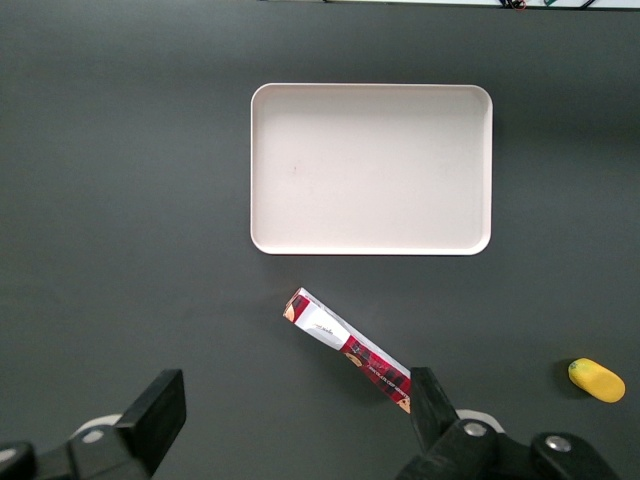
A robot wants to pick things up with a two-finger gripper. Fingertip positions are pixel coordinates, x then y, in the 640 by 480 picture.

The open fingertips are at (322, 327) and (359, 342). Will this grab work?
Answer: No

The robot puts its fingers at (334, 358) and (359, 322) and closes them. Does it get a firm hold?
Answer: Yes

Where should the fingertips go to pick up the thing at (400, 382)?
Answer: [[341, 357], [361, 330]]

